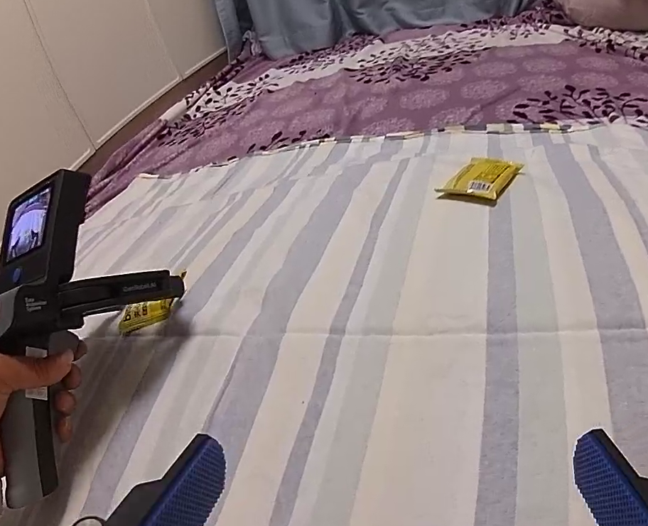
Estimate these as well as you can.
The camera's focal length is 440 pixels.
The purple floral bedspread at [437, 78]: less than 200cm from camera? True or false?
True.
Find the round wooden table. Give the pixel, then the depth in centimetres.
The camera can't see the round wooden table from here.
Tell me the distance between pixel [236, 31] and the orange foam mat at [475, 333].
I'd need a view that shows the orange foam mat, and this one doesn't.
